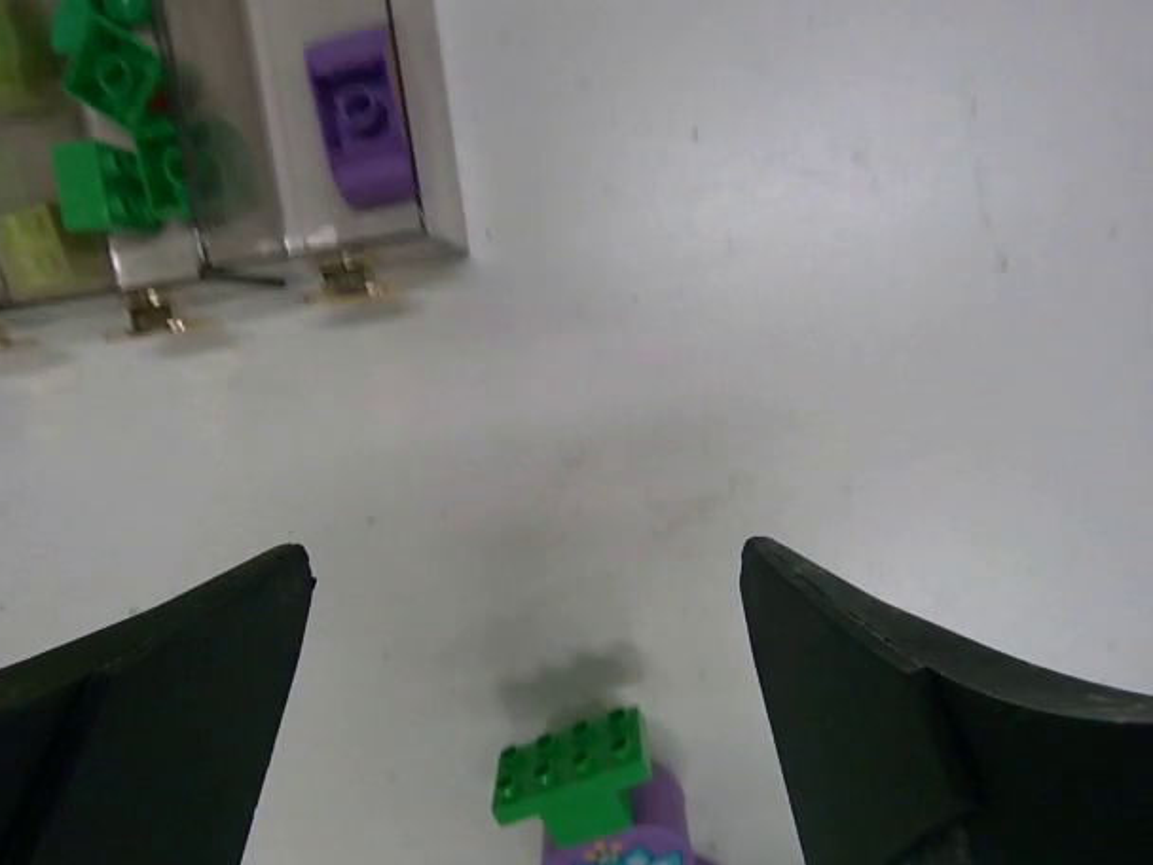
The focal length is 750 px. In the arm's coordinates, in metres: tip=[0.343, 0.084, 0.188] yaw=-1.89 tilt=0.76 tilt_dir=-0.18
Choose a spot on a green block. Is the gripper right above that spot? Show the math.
Green block: pixel (573, 776)
Spot straight below the gripper: (594, 459)
Error right in the picture ~ -0.006 m
Error up in the picture ~ -0.117 m
Picture right, in the arm's axes = (cos(yaw), sin(yaw)) = (cos(-1.89), sin(-1.89)) = (-0.314, -0.949)
Picture up, in the arm's axes = (-sin(yaw), cos(yaw)) = (0.949, -0.314)
Move = error right * picture right + error up * picture up = -0.006 * (-0.314, -0.949) + (-0.117) * (0.949, -0.314) = (-0.109, 0.042) m
Target = tip + move = (0.343, 0.084) + (-0.109, 0.042) = (0.234, 0.126) m
Length of the move = sqrt((-0.109)**2 + 0.042**2) = 0.117 m
Lined up (within 0.02 m)? 0.117 >= 0.02, so no
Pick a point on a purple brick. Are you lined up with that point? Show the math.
Purple brick: pixel (353, 71)
Spot straight below the gripper: (594, 459)
Error right in the picture ~ -0.084 m
Error up in the picture ~ 0.148 m
Picture right, in the arm's axes = (cos(yaw), sin(yaw)) = (cos(-1.89), sin(-1.89)) = (-0.314, -0.949)
Picture up, in the arm's axes = (-sin(yaw), cos(yaw)) = (0.949, -0.314)
Move = error right * picture right + error up * picture up = -0.084 * (-0.314, -0.949) + 0.148 * (0.949, -0.314) = (0.167, 0.033) m
Target = tip + move = (0.343, 0.084) + (0.167, 0.033) = (0.510, 0.117) m
Length of the move = sqrt(0.167**2 + 0.033**2) = 0.170 m
Lined up (within 0.02 m)? 0.170 >= 0.02, so no
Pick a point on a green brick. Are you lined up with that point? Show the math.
Green brick: pixel (114, 74)
Spot straight below the gripper: (594, 459)
Error right in the picture ~ -0.180 m
Error up in the picture ~ 0.153 m
Picture right, in the arm's axes = (cos(yaw), sin(yaw)) = (cos(-1.89), sin(-1.89)) = (-0.314, -0.949)
Picture up, in the arm's axes = (-sin(yaw), cos(yaw)) = (0.949, -0.314)
Move = error right * picture right + error up * picture up = -0.180 * (-0.314, -0.949) + 0.153 * (0.949, -0.314) = (0.202, 0.123) m
Target = tip + move = (0.343, 0.084) + (0.202, 0.123) = (0.545, 0.207) m
Length of the move = sqrt(0.202**2 + 0.123**2) = 0.237 m
Lined up (within 0.02 m)? 0.237 >= 0.02, so no
